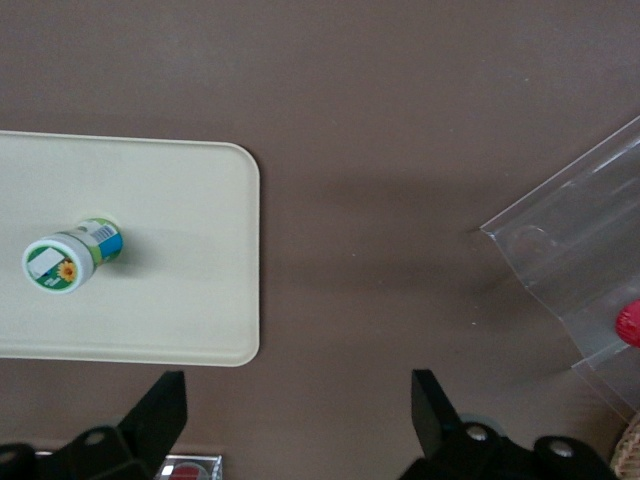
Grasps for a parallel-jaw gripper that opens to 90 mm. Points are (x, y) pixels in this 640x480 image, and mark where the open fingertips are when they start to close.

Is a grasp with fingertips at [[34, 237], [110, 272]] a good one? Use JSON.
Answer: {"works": true}

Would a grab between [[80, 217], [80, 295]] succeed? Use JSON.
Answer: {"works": true}

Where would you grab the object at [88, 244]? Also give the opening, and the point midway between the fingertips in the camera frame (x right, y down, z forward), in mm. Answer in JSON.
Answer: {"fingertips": [[46, 223], [97, 287]], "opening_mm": 76, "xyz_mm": [-248, 15, 376]}

